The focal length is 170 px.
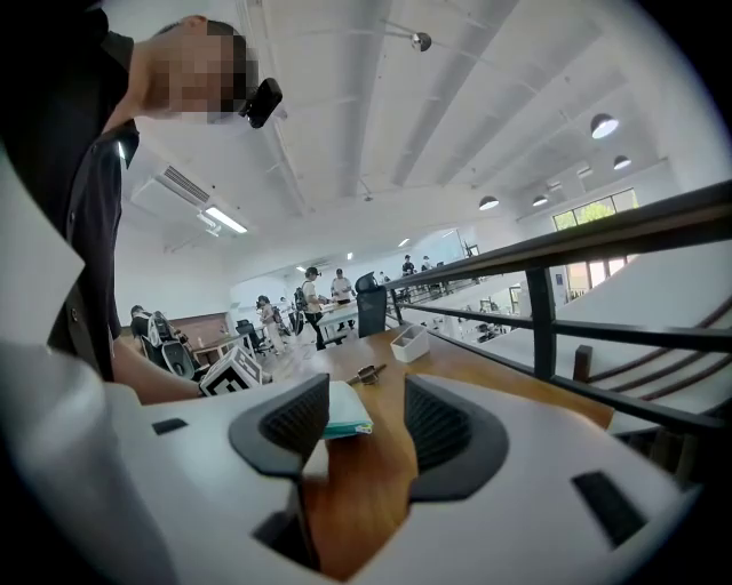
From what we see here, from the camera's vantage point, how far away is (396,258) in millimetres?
5313

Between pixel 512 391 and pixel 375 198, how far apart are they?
5.02 meters

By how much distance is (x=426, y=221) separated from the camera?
4.64 meters

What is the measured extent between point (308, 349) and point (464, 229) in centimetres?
582.6

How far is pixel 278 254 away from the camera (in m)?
4.21

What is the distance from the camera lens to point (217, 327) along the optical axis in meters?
3.38

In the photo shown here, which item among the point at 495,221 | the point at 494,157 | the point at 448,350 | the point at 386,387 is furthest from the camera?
the point at 495,221

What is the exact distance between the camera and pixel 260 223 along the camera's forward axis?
389.4 cm

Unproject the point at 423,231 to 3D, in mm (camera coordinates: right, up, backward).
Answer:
(1681, 1662, -4719)

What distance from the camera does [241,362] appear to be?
0.21 meters

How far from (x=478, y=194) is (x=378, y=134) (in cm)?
420.5

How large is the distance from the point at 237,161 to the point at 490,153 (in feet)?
17.77

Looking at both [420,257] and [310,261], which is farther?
[420,257]

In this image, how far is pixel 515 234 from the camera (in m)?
5.00

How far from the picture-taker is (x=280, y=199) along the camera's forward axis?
339.1cm

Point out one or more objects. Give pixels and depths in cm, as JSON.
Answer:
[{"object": "pouch", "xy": [343, 414], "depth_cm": 30.7}]

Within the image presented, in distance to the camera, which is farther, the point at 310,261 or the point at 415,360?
the point at 310,261

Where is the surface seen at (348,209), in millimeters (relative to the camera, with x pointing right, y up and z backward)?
(-479, 2139, -4401)
